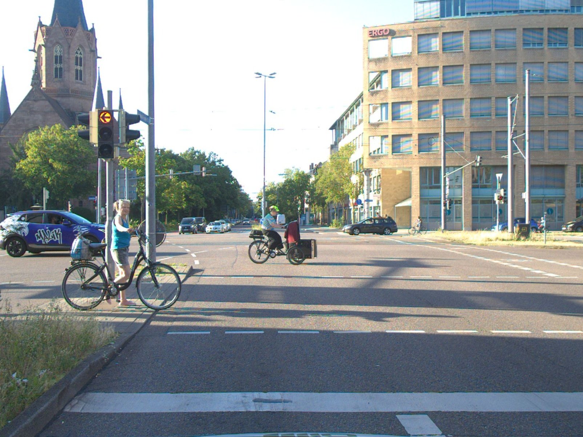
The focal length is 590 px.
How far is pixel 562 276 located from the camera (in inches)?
551

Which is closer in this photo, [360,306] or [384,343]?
[384,343]

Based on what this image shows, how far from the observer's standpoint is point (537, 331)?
7758mm

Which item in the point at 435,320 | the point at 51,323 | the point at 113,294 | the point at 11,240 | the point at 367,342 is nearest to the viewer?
the point at 51,323

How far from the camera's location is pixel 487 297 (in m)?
10.7

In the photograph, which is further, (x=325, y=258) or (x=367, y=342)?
(x=325, y=258)

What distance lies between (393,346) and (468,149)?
61.1 meters

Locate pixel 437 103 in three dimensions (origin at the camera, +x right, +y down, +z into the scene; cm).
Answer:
(1617, -1208, 6535)

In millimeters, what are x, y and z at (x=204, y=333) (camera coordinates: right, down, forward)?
(-1112, 1410, 7530)

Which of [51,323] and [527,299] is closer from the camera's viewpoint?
[51,323]

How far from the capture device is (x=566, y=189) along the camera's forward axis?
64448 mm

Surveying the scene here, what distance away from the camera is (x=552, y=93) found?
6399 centimetres

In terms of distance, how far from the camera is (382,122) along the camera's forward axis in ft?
220

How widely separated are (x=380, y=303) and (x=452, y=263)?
7.86 m

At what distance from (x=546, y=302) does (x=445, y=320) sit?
292cm

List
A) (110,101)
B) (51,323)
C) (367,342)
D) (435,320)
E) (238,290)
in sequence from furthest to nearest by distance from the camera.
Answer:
(238,290)
(110,101)
(435,320)
(367,342)
(51,323)

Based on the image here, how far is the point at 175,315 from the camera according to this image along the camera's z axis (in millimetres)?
8869

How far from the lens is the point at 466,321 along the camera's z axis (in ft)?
27.6

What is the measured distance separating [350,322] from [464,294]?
3585 millimetres

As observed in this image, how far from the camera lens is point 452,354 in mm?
6495

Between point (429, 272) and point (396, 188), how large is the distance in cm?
6396

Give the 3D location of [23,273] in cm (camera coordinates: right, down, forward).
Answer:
(-725, 142, 1576)

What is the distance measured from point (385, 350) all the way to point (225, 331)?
212 centimetres
